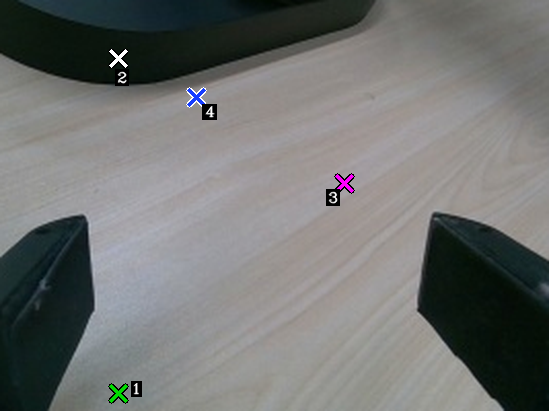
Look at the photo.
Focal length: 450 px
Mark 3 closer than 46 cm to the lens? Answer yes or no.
Yes
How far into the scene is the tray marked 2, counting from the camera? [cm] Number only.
18.0
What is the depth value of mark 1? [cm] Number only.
12.9
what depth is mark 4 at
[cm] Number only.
20.9
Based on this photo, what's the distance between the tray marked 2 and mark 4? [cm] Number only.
4.2
